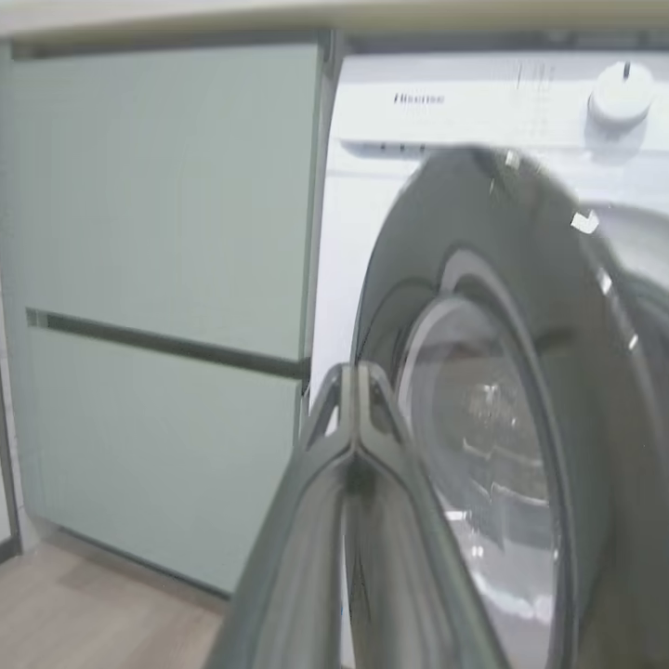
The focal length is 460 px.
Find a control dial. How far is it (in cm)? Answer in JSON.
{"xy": [624, 86], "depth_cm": 42.5}
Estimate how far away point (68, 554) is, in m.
0.921
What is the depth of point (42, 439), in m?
0.819
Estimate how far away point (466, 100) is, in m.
0.479
